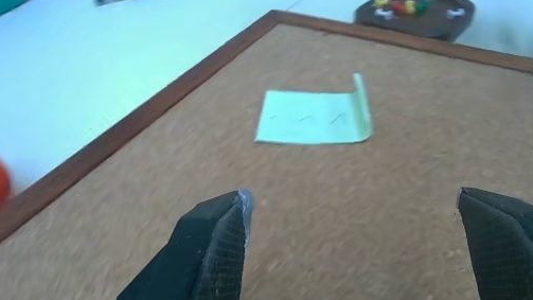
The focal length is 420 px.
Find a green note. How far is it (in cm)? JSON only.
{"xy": [295, 117], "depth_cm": 24.9}
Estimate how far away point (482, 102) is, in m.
0.254
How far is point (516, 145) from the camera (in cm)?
22.4
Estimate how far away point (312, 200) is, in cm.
19.9
